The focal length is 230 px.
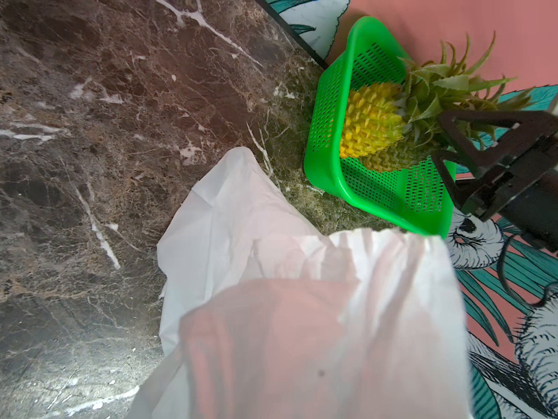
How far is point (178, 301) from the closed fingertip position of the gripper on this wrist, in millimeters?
208

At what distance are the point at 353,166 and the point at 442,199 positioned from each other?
20.8 cm

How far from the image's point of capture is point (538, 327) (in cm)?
57.3

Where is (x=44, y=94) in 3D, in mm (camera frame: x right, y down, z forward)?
(-217, -99, 199)

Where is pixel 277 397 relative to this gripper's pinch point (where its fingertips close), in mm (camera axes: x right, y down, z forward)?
(5, 84, 84)

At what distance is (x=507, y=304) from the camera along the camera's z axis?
619mm

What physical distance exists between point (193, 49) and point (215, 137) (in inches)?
4.10

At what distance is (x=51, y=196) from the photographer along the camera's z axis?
203 mm

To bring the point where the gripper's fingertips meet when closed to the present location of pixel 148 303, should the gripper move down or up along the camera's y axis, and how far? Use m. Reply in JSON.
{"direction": "down", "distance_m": 0.050}

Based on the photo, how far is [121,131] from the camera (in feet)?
0.777

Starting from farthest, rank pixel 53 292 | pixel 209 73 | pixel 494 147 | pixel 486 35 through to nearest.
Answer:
pixel 486 35 > pixel 209 73 > pixel 494 147 > pixel 53 292

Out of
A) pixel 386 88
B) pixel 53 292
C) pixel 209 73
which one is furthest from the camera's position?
pixel 386 88

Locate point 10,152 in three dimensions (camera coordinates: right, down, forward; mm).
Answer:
(-233, -46, 187)

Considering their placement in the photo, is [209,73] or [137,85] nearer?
[137,85]

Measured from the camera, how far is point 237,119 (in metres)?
0.320

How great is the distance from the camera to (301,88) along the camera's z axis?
15.43 inches

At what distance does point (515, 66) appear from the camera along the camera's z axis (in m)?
0.404

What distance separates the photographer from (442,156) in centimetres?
34.9

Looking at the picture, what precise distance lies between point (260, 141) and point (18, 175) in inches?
10.27

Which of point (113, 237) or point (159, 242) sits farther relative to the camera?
point (159, 242)

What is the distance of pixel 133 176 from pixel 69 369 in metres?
0.183

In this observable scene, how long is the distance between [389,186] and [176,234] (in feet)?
1.541

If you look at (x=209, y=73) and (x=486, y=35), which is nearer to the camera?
(x=209, y=73)

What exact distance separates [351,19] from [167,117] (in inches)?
12.98

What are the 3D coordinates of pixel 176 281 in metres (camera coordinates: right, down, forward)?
(-0.119, 0.077, 0.266)

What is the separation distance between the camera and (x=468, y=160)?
23.6cm

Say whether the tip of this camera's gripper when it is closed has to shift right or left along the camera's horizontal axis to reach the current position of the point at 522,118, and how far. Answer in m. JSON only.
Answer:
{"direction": "right", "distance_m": 0.225}
